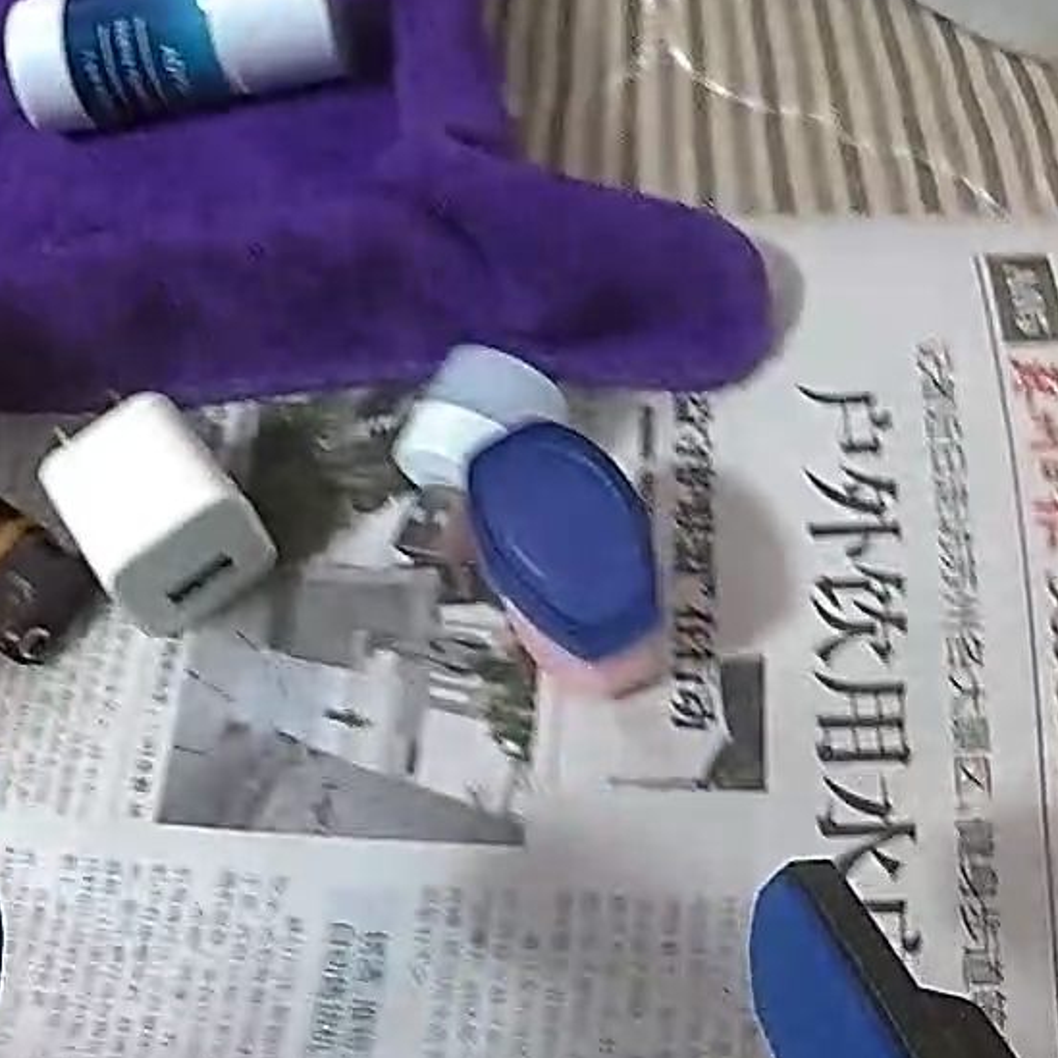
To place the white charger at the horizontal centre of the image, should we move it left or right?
right
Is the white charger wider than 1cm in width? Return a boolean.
true
